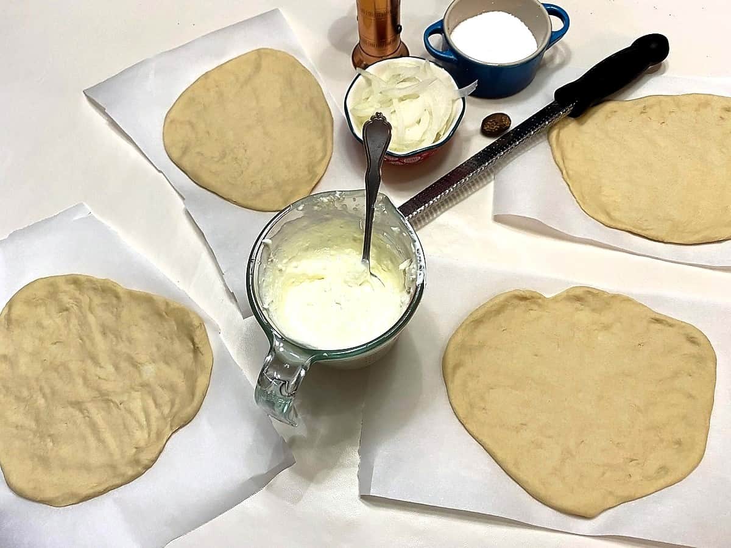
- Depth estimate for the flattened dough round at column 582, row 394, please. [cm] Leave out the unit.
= 69.9
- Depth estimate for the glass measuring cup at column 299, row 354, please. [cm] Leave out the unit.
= 61.7
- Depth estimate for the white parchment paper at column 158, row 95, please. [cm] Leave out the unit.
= 82.3
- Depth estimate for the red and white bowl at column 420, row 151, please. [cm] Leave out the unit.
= 75.7
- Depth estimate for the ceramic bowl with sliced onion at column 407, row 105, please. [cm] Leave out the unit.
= 77.4
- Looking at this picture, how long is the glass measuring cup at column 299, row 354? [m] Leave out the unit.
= 0.177
